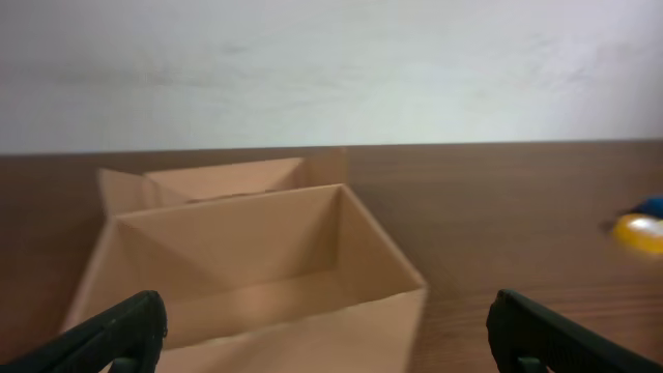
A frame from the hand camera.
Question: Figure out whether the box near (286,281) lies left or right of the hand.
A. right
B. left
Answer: B. left

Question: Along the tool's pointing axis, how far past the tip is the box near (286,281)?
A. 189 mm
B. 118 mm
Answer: A. 189 mm

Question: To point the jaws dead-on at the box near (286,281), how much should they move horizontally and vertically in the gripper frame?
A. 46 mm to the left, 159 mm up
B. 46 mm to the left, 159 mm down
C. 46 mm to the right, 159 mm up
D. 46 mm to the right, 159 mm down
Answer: B. 46 mm to the left, 159 mm down

